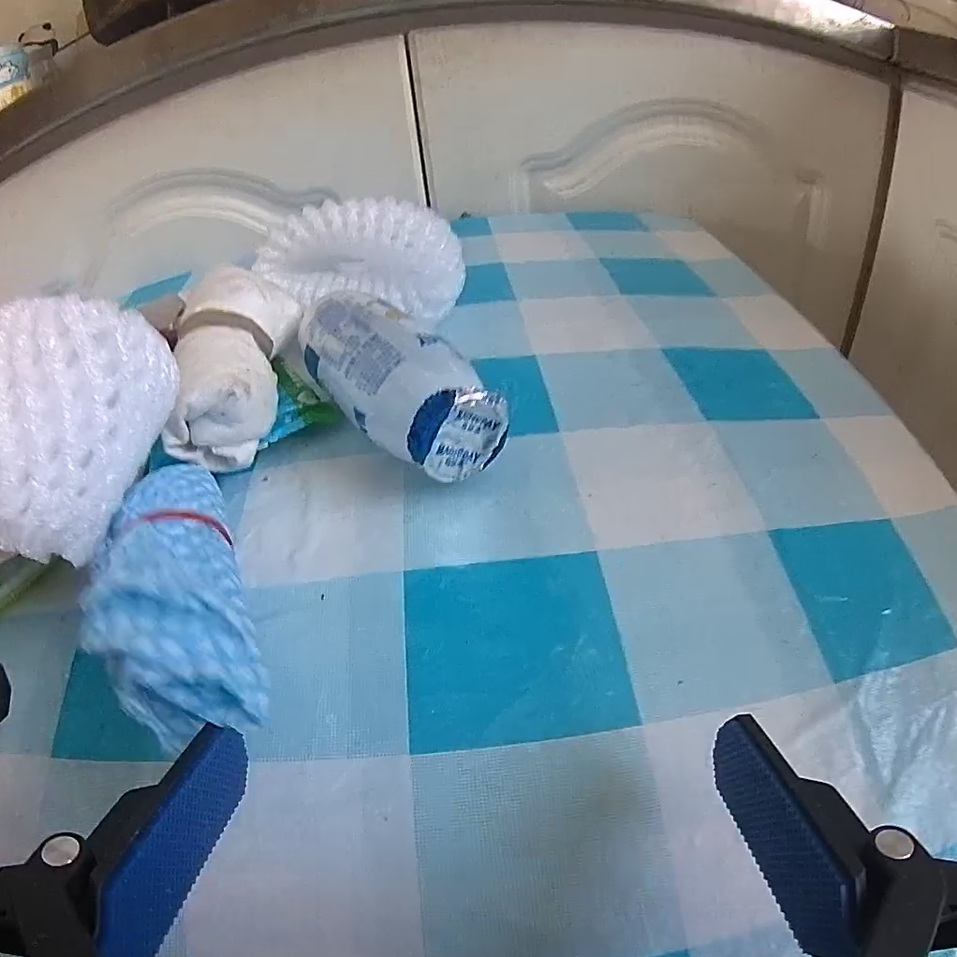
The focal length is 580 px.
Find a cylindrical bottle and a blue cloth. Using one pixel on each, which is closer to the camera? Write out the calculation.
Cylindrical bottle: at (399, 381), depth ~ 16.5 cm
Blue cloth: at (165, 622), depth ~ 11.0 cm
Compare the depths: 11.0 < 16.5
Answer: blue cloth
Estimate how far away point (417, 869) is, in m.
0.113
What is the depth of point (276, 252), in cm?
22.0
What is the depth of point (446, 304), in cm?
22.9
